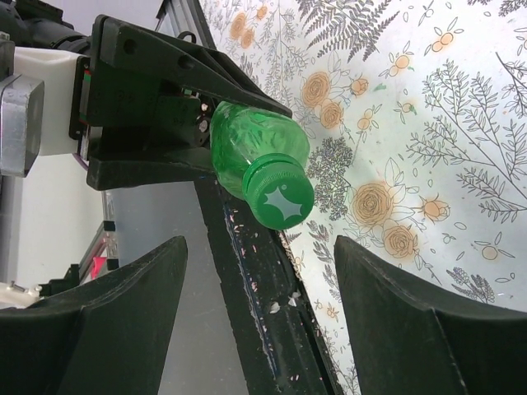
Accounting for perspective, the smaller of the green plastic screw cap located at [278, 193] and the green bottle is the green plastic screw cap.
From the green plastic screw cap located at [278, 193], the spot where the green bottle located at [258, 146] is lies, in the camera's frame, 0.009 m to the left, 0.026 m up and 0.027 m forward.
